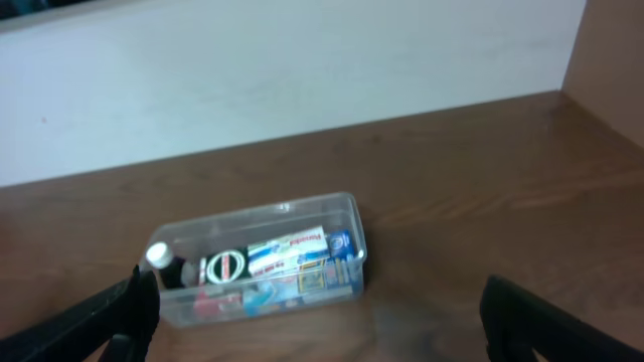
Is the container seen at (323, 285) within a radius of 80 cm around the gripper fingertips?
Yep.
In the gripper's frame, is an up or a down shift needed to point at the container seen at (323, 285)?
Down.
